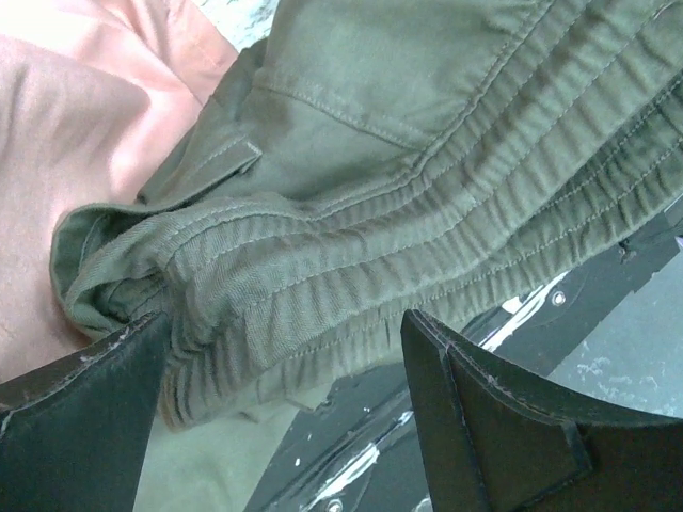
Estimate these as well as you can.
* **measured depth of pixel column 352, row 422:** 32.9 cm.
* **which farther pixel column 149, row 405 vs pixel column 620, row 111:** Pixel column 620, row 111.
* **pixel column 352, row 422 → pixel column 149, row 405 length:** 22.8 cm.
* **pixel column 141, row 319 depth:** 12.6 cm.
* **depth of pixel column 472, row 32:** 16.5 cm.
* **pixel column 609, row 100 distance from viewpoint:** 15.4 cm.
